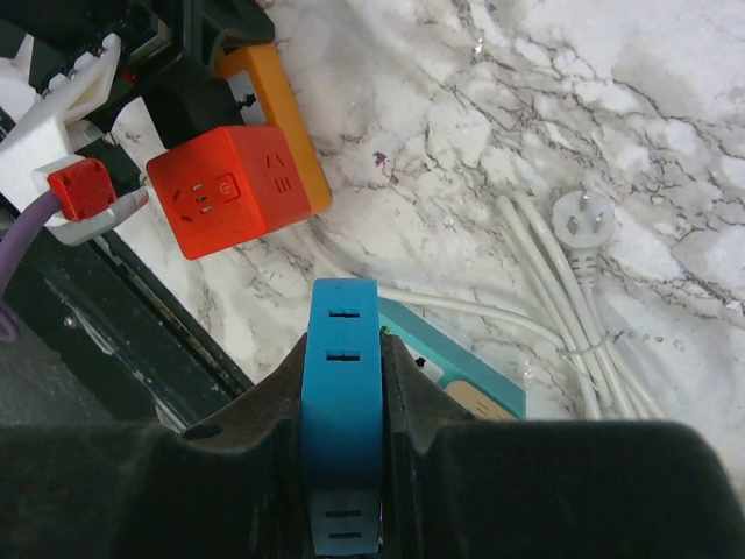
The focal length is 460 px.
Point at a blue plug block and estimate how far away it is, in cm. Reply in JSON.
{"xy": [342, 373], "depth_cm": 10.0}
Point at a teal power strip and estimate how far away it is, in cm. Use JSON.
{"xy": [459, 363], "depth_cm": 30.8}
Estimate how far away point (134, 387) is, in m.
0.427
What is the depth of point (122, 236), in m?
0.382
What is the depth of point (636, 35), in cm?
24.7
